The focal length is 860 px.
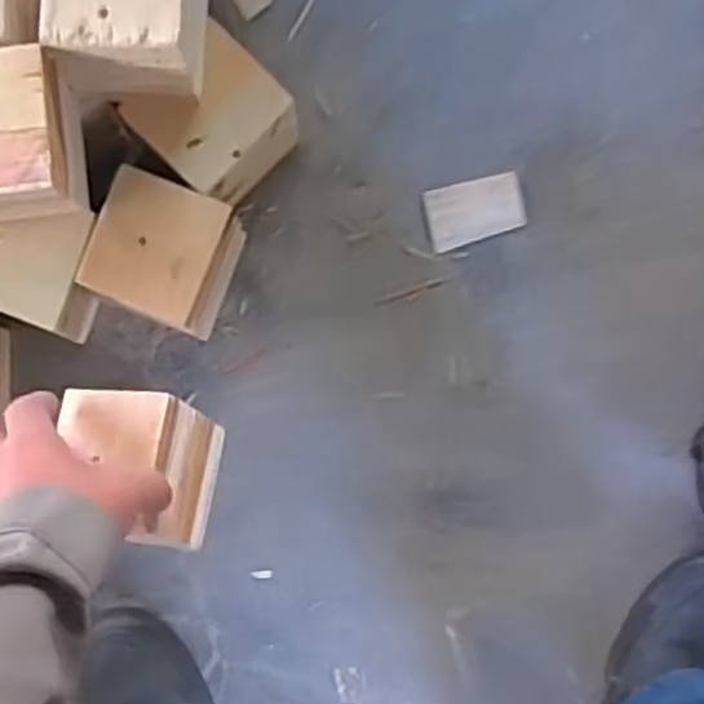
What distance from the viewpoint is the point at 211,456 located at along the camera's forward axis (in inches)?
23.60

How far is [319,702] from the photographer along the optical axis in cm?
65.4

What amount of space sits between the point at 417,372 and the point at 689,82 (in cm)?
30.0

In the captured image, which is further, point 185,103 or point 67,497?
point 185,103

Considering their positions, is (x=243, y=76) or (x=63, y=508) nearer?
(x=63, y=508)

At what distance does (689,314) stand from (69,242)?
477 mm

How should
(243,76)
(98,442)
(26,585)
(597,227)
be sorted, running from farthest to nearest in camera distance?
1. (597,227)
2. (243,76)
3. (98,442)
4. (26,585)

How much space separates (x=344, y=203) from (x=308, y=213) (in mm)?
30

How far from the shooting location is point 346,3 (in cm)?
75.0

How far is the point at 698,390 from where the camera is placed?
0.691m

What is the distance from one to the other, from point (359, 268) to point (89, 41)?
0.252m

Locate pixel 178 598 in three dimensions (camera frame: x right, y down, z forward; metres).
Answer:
(-0.141, 0.201, 0.665)

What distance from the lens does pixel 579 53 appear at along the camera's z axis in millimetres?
741

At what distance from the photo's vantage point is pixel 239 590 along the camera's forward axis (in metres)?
0.668

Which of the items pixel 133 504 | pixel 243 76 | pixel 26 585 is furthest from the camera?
pixel 243 76

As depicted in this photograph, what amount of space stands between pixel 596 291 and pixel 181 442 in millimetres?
352

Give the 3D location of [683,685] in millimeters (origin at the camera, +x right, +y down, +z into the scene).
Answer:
(231, 235, 599)

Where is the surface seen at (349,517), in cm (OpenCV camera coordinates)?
(-0.3, 13.2, 67.1)

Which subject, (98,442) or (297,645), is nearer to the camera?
(98,442)

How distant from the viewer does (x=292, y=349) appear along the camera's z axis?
69.8 centimetres

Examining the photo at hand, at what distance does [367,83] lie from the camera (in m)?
0.734

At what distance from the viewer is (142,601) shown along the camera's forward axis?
2.193ft

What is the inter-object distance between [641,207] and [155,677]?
1.715 ft
